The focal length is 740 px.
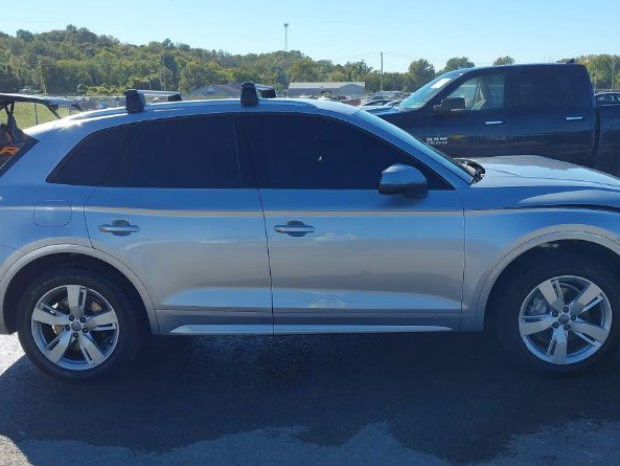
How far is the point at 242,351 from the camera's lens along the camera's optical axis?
18.0 feet

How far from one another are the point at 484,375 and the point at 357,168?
5.28 feet

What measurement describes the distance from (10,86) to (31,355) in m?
48.8

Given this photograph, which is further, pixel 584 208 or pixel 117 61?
pixel 117 61

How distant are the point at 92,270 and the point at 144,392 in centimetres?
86

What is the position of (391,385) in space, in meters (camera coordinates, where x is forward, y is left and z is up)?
(4.76, -0.53, -0.99)

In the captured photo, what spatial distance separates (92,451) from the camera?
159 inches

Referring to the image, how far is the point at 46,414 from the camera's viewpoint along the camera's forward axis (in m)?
4.54

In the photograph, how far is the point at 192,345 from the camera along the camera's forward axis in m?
5.67

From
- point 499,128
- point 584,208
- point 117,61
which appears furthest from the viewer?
point 117,61

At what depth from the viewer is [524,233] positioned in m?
4.60

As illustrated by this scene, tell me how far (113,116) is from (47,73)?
225ft

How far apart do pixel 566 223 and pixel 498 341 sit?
88 cm

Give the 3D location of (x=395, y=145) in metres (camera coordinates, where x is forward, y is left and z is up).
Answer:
(4.80, -0.56, 0.57)

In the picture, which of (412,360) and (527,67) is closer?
(412,360)

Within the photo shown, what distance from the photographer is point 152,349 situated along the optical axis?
558cm

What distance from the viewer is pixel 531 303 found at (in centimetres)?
472

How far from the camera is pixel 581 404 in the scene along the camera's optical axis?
438cm

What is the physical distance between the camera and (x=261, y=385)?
484 centimetres

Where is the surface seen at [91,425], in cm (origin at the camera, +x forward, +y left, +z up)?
(436, 130, -114)

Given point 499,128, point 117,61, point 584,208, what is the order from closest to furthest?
point 584,208 < point 499,128 < point 117,61

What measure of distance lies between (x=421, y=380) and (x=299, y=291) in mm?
1010
